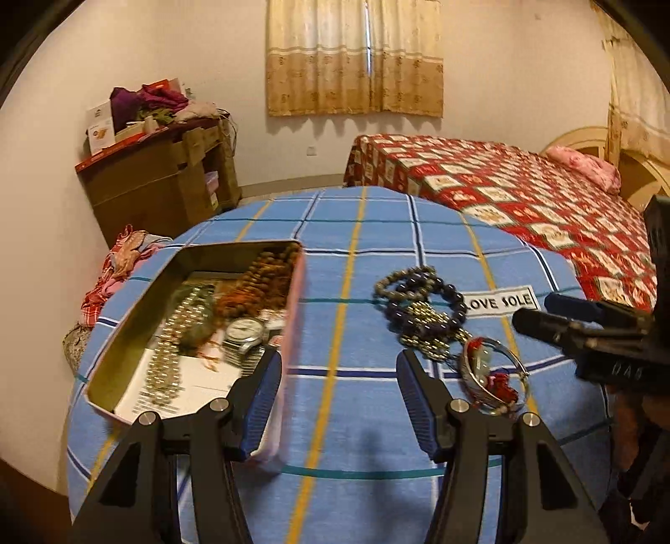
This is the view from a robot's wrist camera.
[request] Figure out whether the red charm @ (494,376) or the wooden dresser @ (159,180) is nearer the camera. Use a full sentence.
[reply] Of the red charm @ (494,376) and the wooden dresser @ (159,180), the one nearer the lens is the red charm.
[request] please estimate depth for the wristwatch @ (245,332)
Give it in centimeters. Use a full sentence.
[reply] As far as I can tell, the wristwatch @ (245,332) is 19.4 centimeters from the camera.
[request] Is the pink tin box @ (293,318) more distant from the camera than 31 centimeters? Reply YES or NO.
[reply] NO
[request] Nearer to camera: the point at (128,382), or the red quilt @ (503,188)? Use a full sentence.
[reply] Between the red quilt @ (503,188) and the point at (128,382), the nearer to the camera turns out to be the point at (128,382).
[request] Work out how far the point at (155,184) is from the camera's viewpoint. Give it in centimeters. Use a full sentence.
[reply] The camera sees the point at (155,184) at a depth of 85.7 centimeters.
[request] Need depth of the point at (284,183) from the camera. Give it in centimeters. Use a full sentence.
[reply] In camera coordinates, the point at (284,183) has a depth of 209.8 centimeters.
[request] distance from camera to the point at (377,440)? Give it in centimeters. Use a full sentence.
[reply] Along the camera's viewing axis, the point at (377,440) is 14.2 centimeters out.
